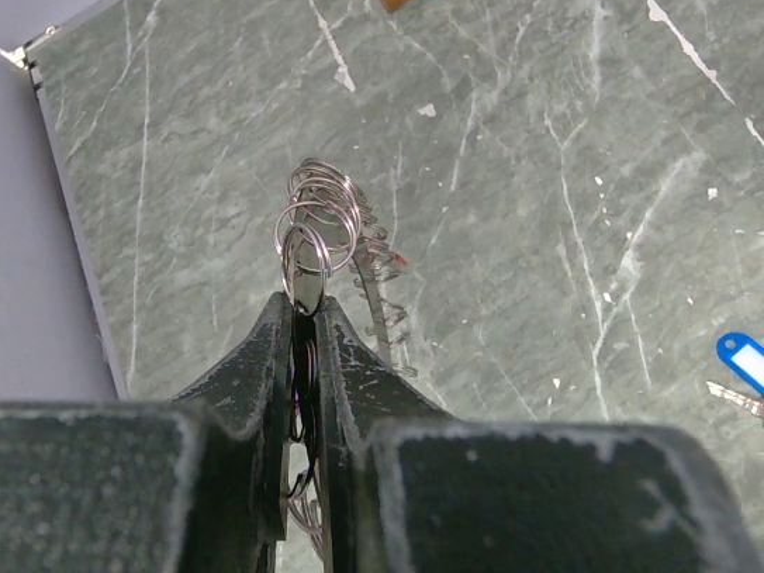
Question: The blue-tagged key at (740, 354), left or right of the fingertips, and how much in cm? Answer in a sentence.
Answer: My estimate is 26.6 cm right.

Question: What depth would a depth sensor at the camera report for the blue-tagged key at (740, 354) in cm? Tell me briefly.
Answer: Looks like 34.1 cm.

